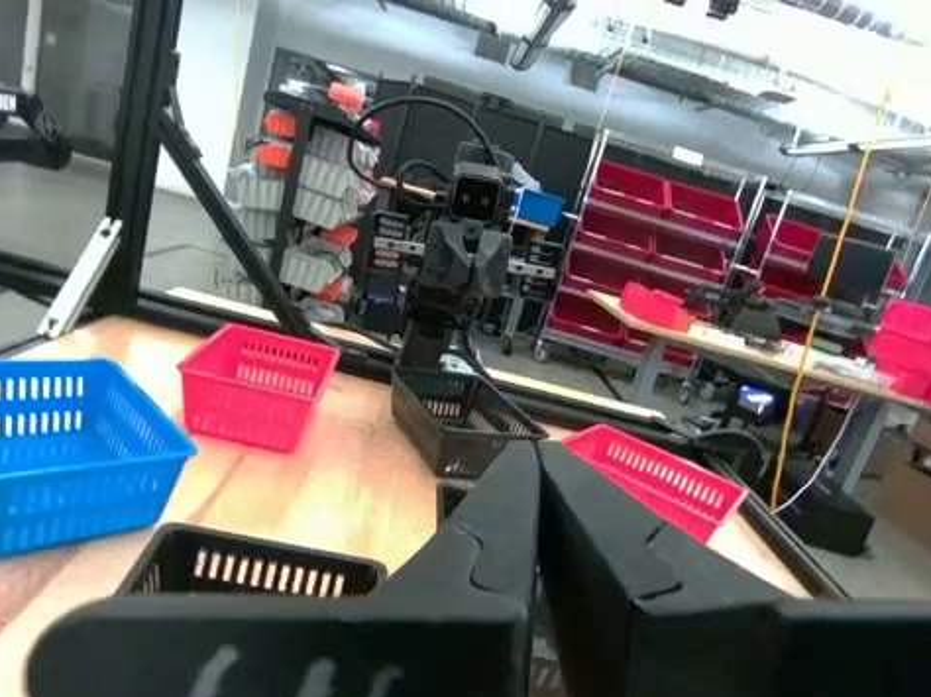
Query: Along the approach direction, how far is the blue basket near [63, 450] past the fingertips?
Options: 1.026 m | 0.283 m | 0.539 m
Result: 0.283 m
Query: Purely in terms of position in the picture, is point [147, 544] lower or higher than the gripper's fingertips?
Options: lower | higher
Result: lower
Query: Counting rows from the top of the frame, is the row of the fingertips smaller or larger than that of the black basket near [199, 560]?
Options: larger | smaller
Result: smaller
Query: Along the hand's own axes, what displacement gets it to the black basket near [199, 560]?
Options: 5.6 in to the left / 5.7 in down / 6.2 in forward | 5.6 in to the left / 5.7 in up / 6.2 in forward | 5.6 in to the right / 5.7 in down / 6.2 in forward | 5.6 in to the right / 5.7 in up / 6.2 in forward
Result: 5.6 in to the left / 5.7 in down / 6.2 in forward
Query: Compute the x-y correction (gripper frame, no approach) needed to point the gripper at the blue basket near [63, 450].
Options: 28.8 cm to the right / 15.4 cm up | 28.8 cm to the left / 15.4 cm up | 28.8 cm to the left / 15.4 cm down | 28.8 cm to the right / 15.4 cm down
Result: 28.8 cm to the left / 15.4 cm down
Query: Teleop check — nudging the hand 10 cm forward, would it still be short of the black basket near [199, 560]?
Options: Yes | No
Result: Yes
